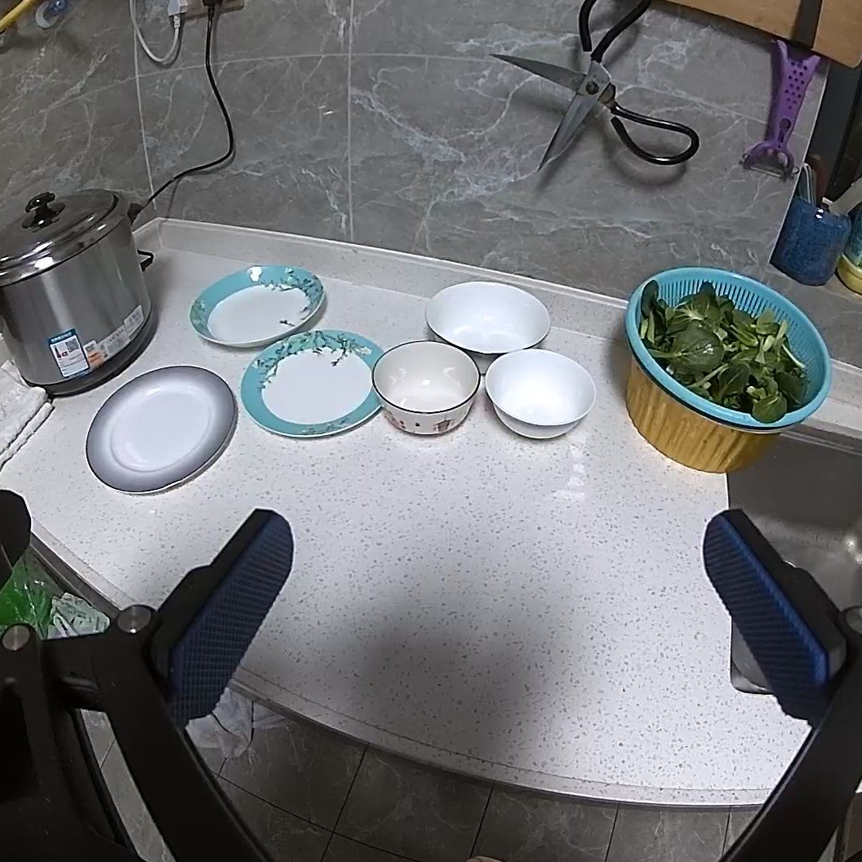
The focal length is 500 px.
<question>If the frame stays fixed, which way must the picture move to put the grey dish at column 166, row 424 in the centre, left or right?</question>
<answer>right</answer>
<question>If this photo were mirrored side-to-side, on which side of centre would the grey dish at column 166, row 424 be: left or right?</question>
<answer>right</answer>
